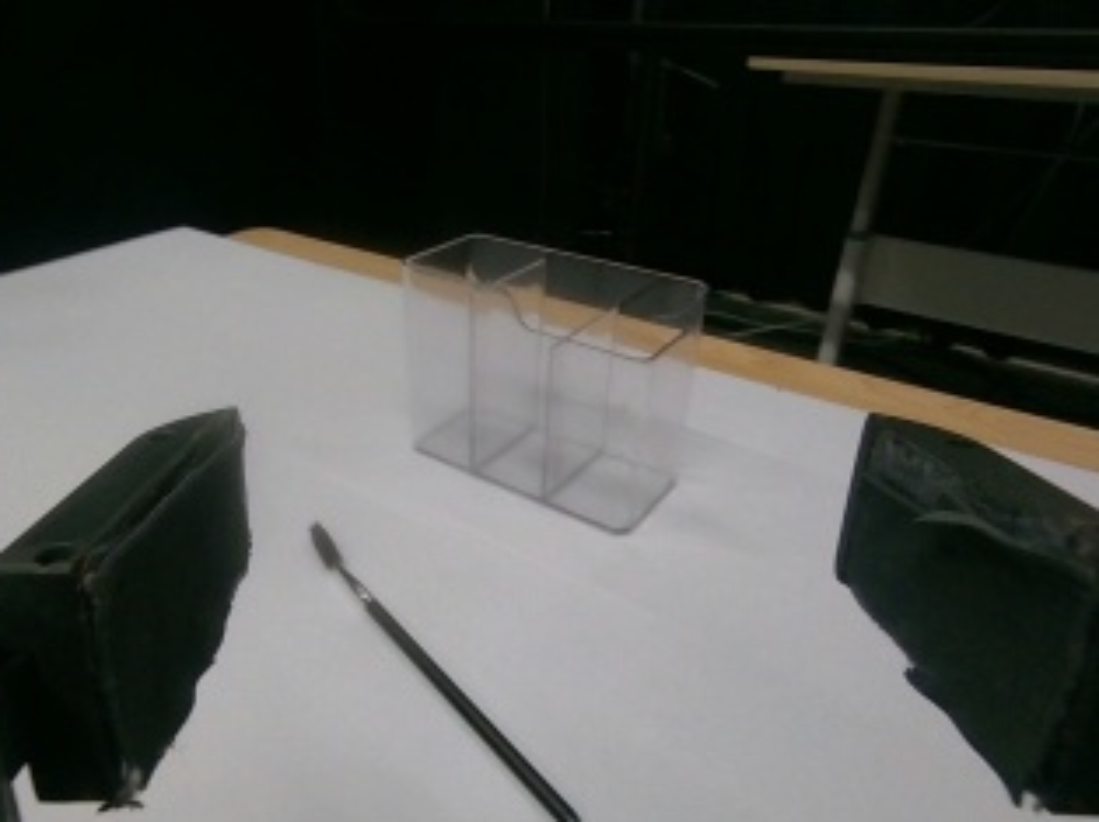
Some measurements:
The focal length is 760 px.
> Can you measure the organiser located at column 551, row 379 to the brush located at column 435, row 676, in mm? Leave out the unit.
129
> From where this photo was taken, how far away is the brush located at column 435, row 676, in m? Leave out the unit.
0.265
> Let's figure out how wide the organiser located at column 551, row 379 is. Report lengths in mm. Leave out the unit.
134
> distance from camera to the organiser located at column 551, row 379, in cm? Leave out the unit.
32.1
